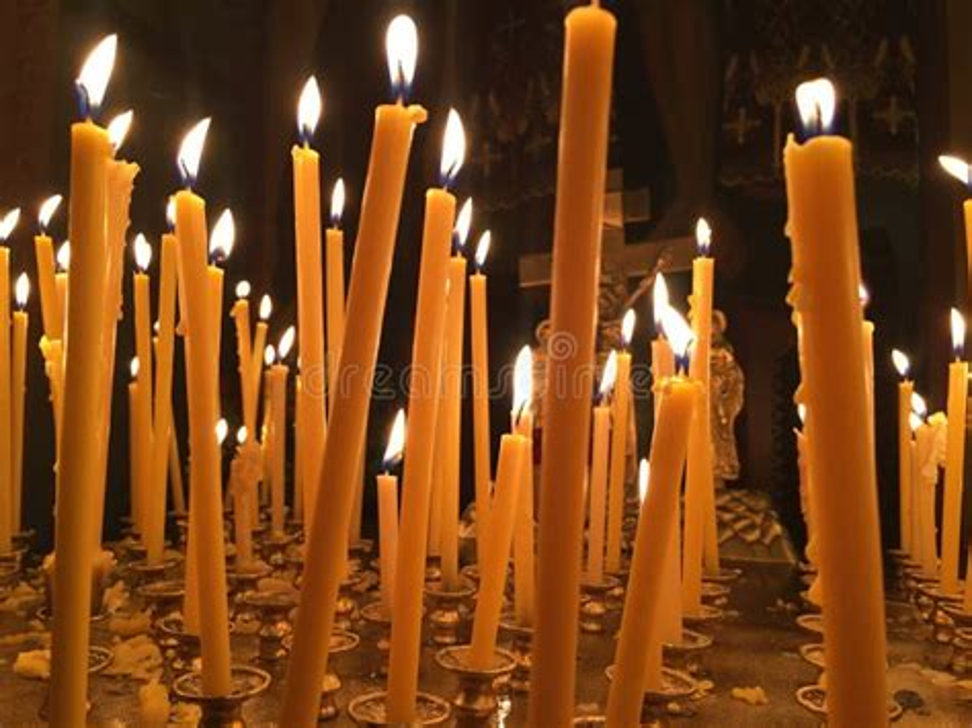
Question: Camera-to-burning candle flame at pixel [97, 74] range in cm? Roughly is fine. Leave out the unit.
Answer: 42

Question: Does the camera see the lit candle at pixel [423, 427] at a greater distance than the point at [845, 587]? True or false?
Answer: True.

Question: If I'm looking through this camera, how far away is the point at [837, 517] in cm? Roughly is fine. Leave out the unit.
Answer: 33

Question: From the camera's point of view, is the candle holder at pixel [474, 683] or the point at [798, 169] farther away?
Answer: candle holder at pixel [474, 683]

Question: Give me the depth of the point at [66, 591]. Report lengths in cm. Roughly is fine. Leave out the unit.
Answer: 38

